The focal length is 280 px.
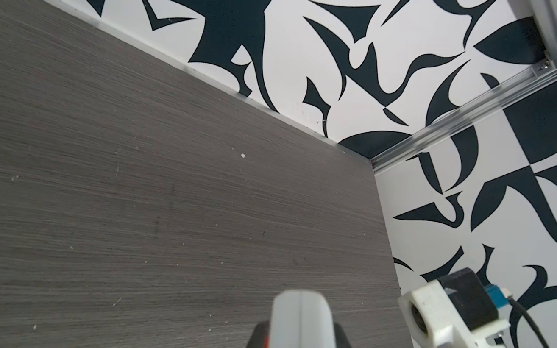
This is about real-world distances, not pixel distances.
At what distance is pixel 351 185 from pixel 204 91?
365 mm

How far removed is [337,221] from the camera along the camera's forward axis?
0.551 meters

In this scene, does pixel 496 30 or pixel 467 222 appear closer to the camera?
pixel 496 30

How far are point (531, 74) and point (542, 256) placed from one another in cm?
32.6

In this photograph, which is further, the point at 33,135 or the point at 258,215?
the point at 258,215

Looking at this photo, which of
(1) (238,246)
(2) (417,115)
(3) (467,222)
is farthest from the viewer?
(2) (417,115)

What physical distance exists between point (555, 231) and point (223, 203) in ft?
1.861

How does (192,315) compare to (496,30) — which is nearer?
(192,315)

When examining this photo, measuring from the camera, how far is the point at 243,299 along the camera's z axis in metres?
0.364

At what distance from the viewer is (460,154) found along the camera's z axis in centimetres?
62.3

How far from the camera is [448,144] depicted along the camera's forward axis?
0.650 meters

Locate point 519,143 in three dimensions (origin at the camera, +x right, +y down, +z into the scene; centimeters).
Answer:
(48.2, -5.7, 54.0)

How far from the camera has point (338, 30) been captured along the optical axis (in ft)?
1.500

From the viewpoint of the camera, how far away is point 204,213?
379 mm

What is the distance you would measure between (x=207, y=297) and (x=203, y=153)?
0.182 metres

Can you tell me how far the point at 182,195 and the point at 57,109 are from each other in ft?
0.501

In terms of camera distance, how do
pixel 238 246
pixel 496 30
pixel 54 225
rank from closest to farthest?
pixel 54 225 → pixel 238 246 → pixel 496 30

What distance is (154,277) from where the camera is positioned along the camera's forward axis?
1.023ft

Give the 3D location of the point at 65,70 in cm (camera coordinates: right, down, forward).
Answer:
(-24.1, -11.0, 34.2)

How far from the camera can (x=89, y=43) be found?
372mm

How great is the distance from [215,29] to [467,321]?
452 millimetres

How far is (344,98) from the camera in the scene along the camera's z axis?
583 millimetres

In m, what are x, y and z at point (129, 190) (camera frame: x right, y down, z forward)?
(-0.167, 0.018, 0.331)
